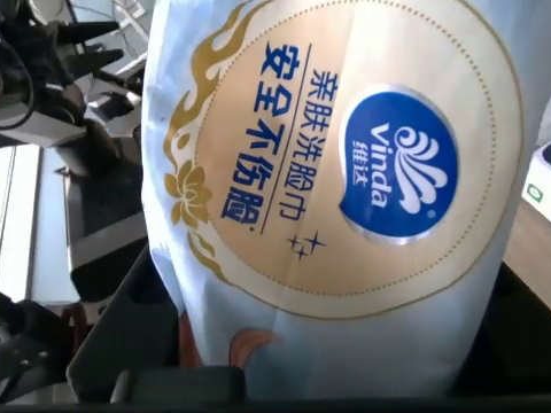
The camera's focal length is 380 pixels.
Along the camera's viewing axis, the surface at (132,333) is 8 centimeters out.
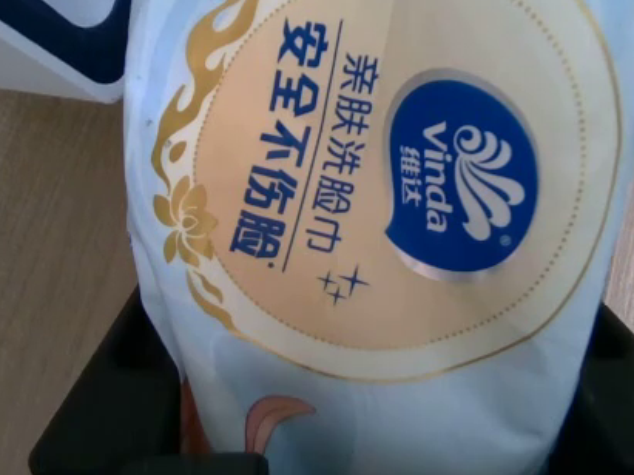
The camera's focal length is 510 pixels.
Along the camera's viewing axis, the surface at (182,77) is 7 centimeters out.
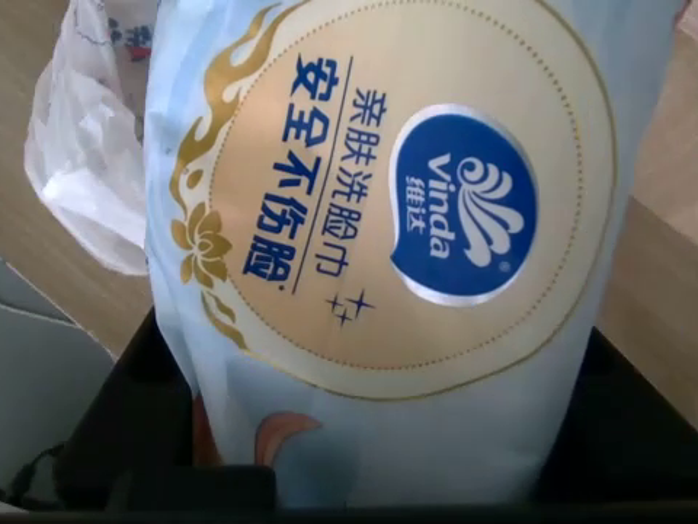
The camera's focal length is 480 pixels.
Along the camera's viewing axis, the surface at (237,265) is 7 centimeters out.
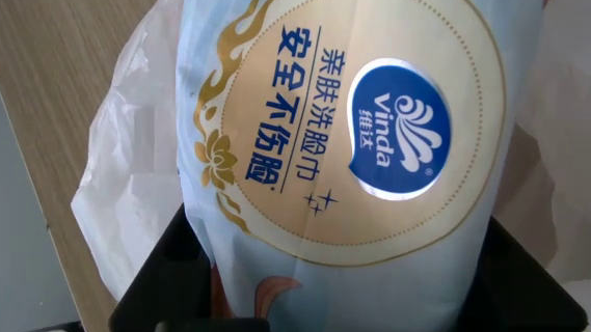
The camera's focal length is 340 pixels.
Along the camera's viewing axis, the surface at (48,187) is 24 centimeters out.
